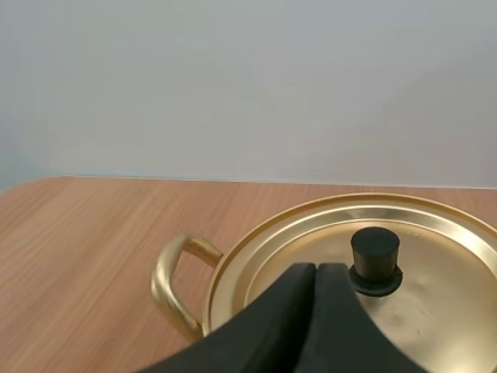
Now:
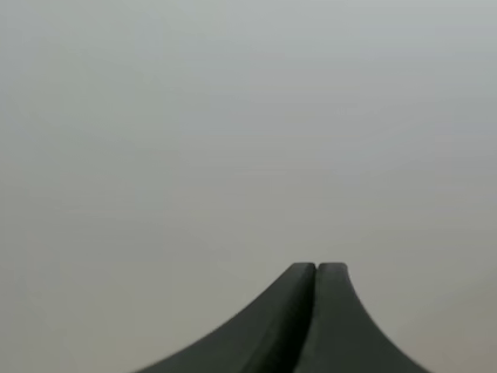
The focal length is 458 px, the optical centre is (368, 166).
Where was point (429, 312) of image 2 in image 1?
out of view
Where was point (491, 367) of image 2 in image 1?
out of view
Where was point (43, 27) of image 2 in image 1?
out of view
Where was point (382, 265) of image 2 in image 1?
out of view
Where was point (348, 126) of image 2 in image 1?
out of view
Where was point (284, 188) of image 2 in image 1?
out of view
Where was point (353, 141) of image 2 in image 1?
out of view
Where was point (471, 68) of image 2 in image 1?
out of view
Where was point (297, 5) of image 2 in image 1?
out of view
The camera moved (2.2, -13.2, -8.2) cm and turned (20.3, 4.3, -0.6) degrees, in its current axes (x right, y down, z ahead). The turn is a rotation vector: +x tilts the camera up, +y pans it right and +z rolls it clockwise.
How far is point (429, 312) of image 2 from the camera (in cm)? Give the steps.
Same point in image 1: out of view, so can't triangulate
Depth by eye ≈ 47.7 cm
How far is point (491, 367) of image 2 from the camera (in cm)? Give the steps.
Same point in image 1: out of view, so can't triangulate
Depth by eye ≈ 49.2 cm
